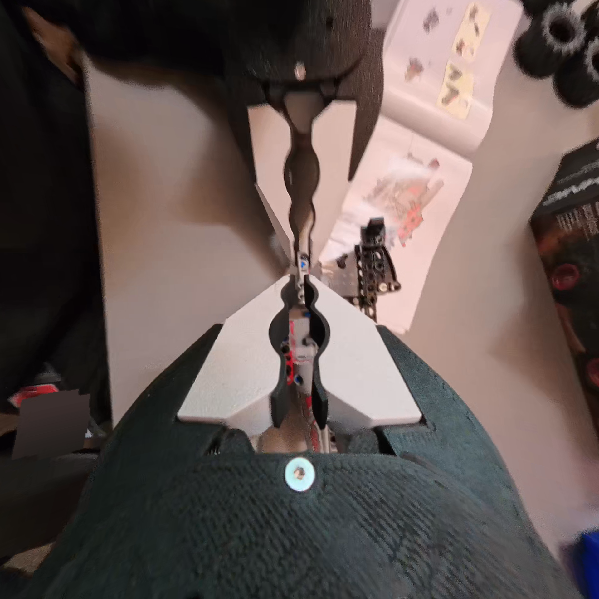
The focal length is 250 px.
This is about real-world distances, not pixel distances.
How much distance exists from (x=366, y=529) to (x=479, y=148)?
1.138 feet

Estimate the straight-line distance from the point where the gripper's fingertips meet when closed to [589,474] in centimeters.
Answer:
37.0

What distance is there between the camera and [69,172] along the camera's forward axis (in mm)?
217

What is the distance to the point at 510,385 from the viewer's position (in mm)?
254

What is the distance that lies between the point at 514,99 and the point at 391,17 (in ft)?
0.519

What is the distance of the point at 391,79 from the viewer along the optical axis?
0.243m

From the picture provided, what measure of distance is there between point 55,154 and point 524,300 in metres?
0.457

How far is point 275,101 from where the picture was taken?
0.149m

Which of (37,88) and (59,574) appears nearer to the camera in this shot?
(59,574)

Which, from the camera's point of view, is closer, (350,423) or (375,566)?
(375,566)

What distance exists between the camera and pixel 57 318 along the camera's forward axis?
231 mm

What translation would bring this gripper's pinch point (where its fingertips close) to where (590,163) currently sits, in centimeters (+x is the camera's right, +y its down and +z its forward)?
(27.7, -11.5, 8.7)

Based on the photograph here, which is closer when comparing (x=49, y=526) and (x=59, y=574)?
(x=59, y=574)

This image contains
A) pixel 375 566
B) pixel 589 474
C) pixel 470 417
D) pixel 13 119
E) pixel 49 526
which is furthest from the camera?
pixel 589 474

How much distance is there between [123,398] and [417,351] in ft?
0.884

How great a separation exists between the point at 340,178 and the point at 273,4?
0.088m

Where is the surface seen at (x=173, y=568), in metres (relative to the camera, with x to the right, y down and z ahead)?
(-0.019, 0.042, 0.039)

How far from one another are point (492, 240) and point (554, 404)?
0.181 m

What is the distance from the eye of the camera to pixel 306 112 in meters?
0.166

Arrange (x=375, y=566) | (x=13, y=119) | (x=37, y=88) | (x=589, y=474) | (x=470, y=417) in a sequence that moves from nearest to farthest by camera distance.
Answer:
1. (x=375, y=566)
2. (x=470, y=417)
3. (x=13, y=119)
4. (x=37, y=88)
5. (x=589, y=474)

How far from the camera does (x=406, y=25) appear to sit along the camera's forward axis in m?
0.259

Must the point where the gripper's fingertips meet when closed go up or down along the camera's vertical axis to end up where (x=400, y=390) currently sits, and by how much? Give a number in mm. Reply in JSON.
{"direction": "down", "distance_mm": 40}

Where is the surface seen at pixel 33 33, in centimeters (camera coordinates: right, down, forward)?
(-22.1, -22.1, 20.9)

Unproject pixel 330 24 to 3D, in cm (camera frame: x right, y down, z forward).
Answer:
(1.6, -14.2, 13.0)

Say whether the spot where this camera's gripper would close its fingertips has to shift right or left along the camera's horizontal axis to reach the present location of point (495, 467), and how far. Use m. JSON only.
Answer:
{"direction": "right", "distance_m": 0.042}

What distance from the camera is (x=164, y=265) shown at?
22.3 cm

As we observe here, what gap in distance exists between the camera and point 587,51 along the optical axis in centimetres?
25.4
